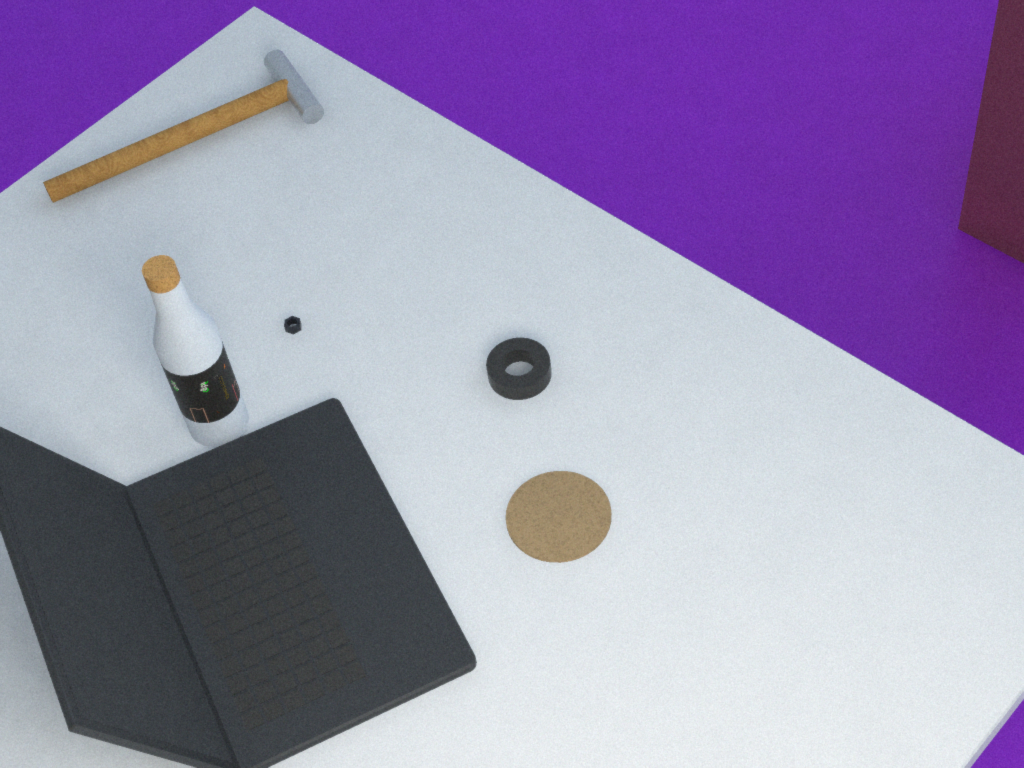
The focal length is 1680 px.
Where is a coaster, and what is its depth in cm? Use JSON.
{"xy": [558, 516], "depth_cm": 154.6}
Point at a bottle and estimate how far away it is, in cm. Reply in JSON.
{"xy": [194, 359], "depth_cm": 152.8}
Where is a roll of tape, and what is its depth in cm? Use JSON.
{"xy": [522, 382], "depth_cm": 162.4}
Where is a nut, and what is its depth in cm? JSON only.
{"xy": [290, 322], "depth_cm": 171.7}
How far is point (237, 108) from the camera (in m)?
1.890
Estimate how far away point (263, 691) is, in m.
1.454
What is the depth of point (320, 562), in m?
1.530
